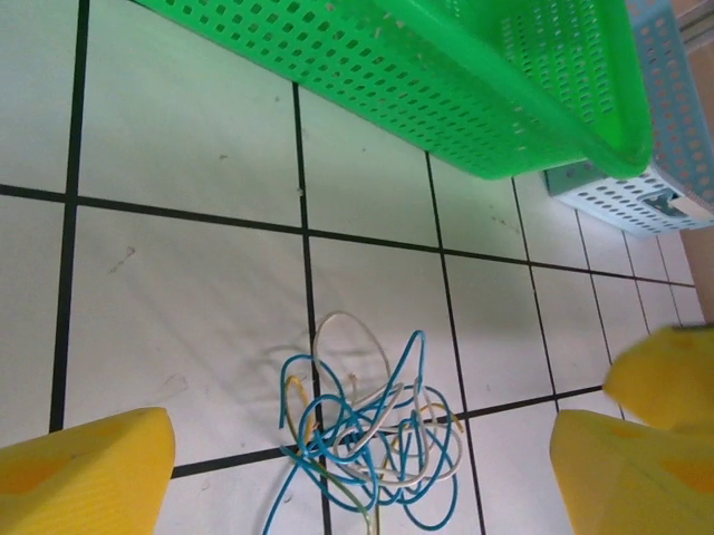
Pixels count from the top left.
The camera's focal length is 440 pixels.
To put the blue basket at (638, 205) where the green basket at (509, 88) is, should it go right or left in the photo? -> left
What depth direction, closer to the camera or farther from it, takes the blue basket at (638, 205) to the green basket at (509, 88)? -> closer
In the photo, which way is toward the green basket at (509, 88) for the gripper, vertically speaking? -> up
